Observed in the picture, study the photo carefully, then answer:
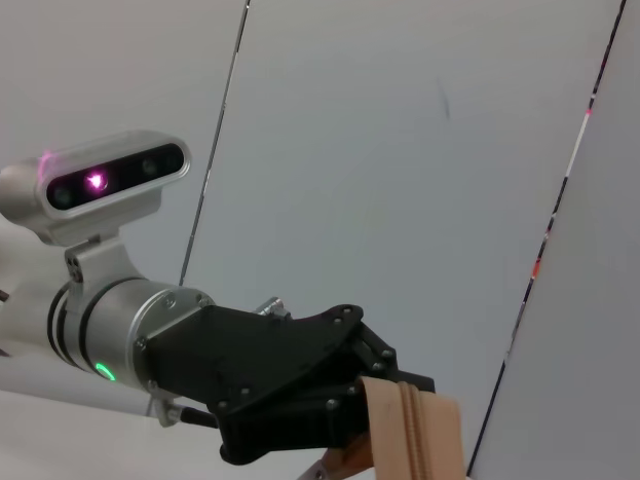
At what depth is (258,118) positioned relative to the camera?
2.236ft

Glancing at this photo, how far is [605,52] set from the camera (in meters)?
0.69

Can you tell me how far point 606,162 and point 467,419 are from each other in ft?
1.12

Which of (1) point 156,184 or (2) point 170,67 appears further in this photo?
(2) point 170,67

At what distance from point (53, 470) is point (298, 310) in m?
0.29

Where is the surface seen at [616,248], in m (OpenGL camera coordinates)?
(0.290, -0.008, -0.610)

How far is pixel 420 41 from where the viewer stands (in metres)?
0.68

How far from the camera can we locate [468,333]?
0.74 meters

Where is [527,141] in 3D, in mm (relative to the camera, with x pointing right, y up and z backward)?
(233, 111, -700)

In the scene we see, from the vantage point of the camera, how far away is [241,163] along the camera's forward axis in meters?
0.69

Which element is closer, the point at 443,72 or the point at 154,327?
the point at 154,327

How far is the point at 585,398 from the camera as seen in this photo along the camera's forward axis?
600mm

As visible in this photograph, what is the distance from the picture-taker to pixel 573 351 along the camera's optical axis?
2.077ft

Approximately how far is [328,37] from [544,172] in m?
0.29

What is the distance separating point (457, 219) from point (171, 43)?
369 millimetres

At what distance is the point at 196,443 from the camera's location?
2.216 ft

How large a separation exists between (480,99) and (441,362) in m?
0.31

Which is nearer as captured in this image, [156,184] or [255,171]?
[156,184]

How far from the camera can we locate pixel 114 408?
714mm

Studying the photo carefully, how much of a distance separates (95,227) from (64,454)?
17.23 inches

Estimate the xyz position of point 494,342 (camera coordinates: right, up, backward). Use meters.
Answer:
(0.209, -0.123, -0.746)
